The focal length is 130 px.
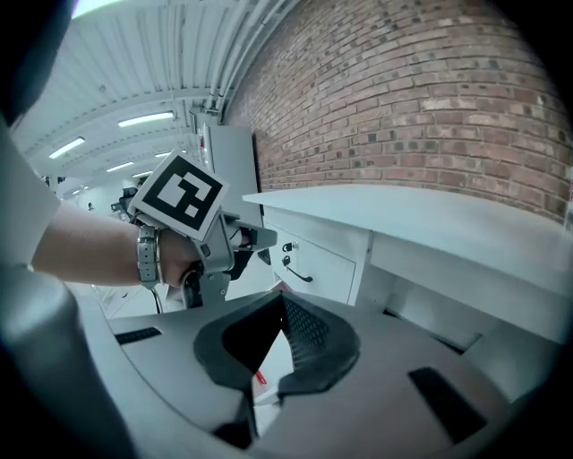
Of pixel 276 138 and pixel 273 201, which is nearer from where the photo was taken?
pixel 273 201

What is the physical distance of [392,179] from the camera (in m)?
0.496

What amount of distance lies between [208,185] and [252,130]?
1926 mm

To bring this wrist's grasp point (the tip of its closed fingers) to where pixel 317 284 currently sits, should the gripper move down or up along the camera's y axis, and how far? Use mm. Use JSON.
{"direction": "down", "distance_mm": 76}

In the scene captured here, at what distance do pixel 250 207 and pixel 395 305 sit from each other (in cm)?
166.2

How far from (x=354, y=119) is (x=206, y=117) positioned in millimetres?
3491

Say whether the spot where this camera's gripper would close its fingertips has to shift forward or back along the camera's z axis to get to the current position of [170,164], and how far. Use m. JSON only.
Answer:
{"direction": "back", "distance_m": 0.019}

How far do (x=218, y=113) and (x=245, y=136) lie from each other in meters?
1.959

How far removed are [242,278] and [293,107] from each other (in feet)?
4.949

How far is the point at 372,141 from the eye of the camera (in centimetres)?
51.6

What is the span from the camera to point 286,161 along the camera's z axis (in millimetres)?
1146

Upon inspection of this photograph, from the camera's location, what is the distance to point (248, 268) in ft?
4.194

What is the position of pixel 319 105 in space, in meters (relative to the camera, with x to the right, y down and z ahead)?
(0.237, -0.769, 0.684)

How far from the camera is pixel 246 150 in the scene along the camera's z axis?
148.2 centimetres

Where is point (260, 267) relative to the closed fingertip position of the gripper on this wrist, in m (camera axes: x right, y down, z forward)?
(-0.203, 0.367, 1.176)

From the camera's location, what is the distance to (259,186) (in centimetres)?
177.3

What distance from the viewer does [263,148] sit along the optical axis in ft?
4.669

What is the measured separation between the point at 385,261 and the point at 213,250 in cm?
20.5

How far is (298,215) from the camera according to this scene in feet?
0.897

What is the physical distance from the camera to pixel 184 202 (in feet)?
0.311

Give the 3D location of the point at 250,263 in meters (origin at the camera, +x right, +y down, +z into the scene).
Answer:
(-0.337, 0.401, 1.365)

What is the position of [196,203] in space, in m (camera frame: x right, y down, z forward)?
(-0.072, -0.018, 0.102)

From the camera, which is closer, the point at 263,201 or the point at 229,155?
the point at 263,201

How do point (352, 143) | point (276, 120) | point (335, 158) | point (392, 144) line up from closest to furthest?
point (392, 144), point (352, 143), point (335, 158), point (276, 120)

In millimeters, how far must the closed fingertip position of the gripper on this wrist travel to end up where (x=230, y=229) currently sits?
76

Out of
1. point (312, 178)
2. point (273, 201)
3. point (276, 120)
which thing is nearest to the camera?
point (273, 201)

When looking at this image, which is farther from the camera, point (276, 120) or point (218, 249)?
point (276, 120)
